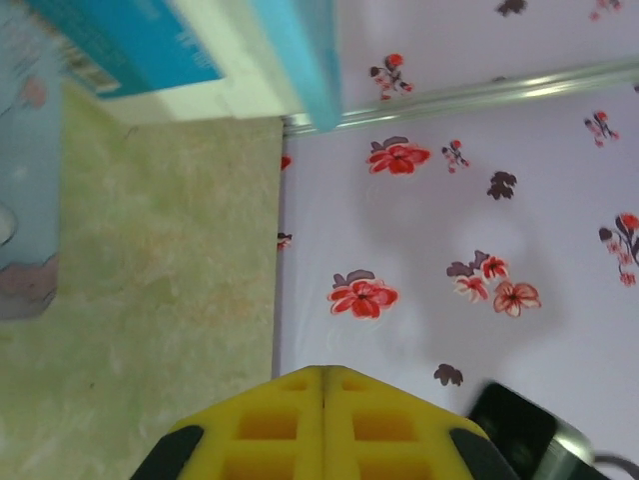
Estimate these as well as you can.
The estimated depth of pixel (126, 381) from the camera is 30 cm.
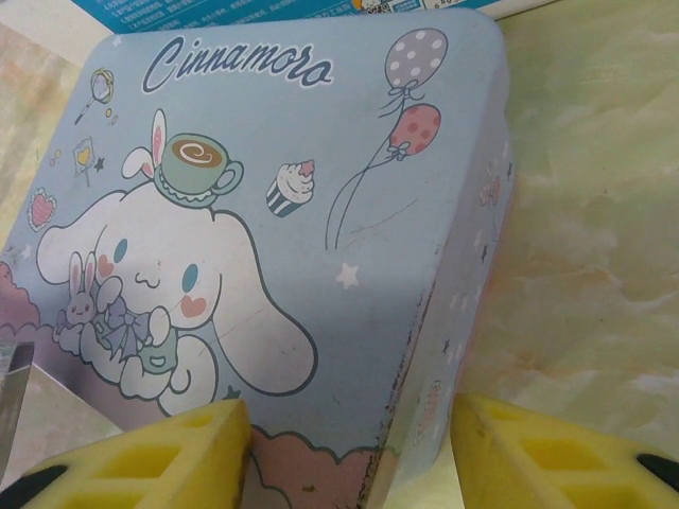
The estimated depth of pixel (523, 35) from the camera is 17 cm.
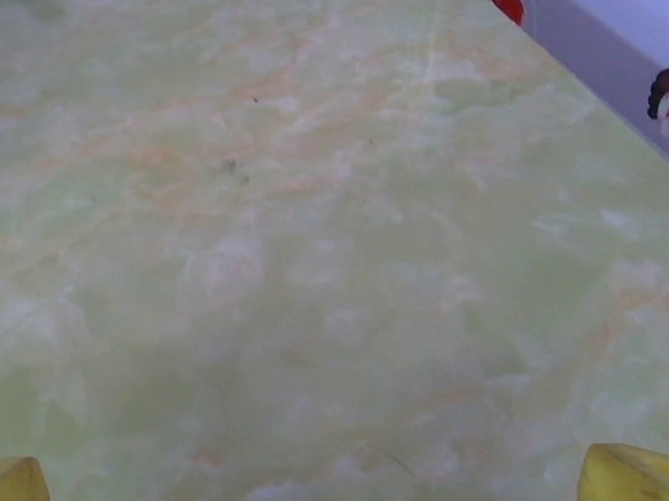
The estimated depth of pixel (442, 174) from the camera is 24 cm.
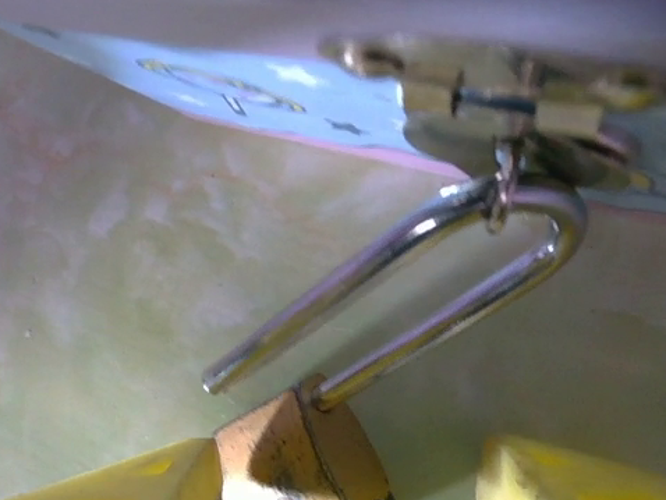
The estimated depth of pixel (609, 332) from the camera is 9 cm.
